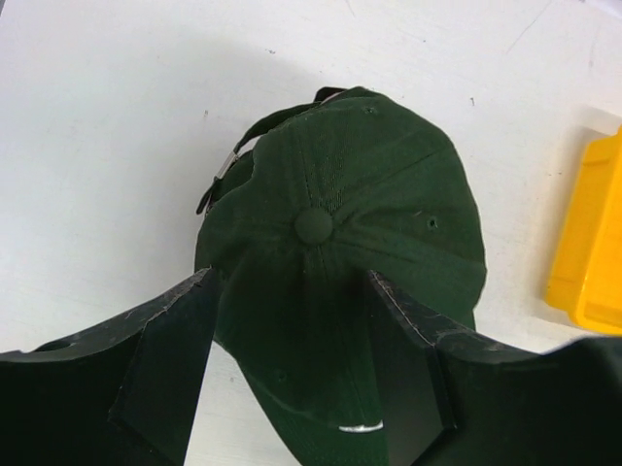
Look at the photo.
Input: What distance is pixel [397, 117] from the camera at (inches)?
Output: 6.8 in
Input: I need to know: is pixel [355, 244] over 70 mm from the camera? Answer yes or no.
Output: yes
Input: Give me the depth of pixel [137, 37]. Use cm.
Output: 39.8 cm
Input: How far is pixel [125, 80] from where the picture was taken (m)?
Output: 0.397 m
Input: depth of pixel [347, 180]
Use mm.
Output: 164 mm
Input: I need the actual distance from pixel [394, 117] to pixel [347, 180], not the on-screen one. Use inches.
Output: 1.5 in
